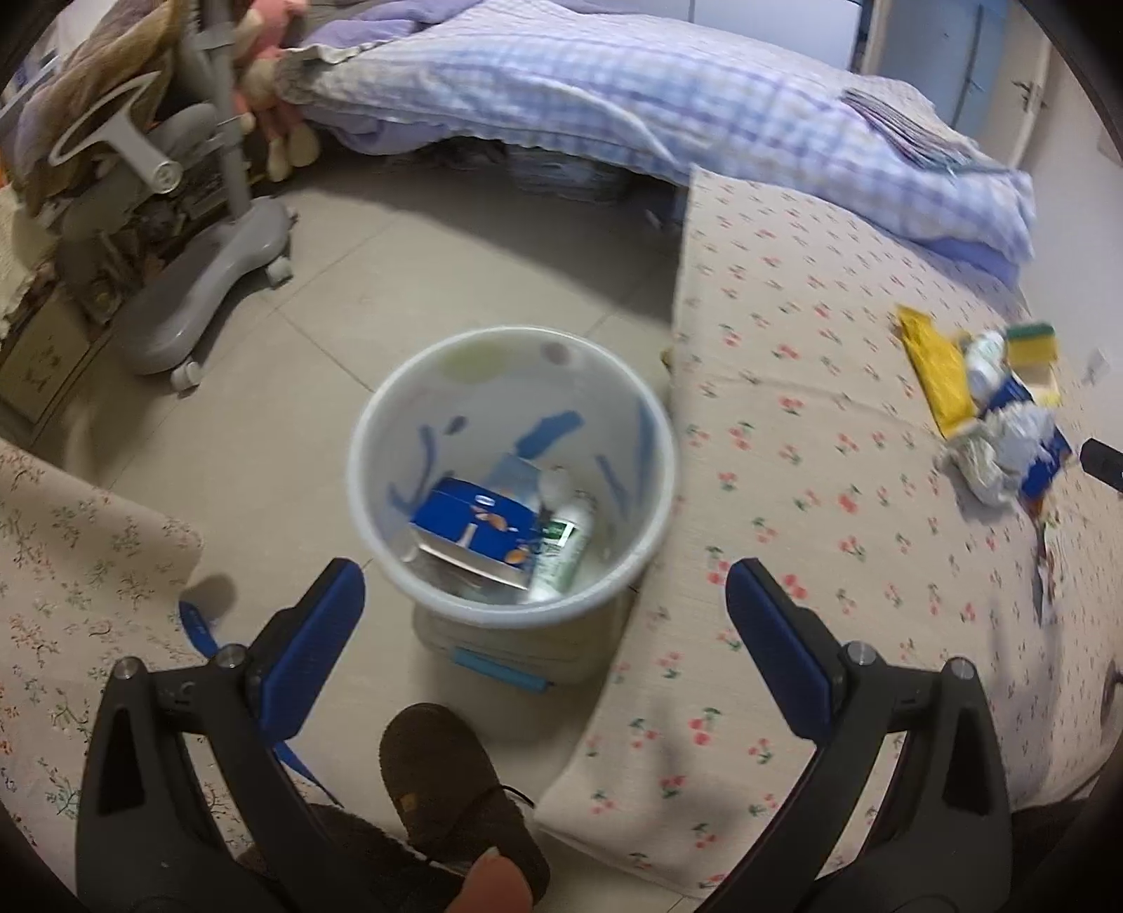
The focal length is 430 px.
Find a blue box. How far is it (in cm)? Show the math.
Pixel: (465, 524)
Edges: (421, 506), (534, 554)
Size in pixels = √((534 − 421)² + (554 − 506)²) = 123 px
Physical size ≈ 9.4 cm
Depth = focal length × physical size ÷ size in pixels = 430 × 9.4 ÷ 123 = 32.9 cm
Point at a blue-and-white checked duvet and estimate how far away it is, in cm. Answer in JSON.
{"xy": [641, 93], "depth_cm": 45.0}
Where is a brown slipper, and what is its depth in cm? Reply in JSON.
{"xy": [454, 806], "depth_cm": 28.4}
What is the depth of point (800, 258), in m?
0.304
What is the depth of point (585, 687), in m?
0.427
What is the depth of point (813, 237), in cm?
32.0
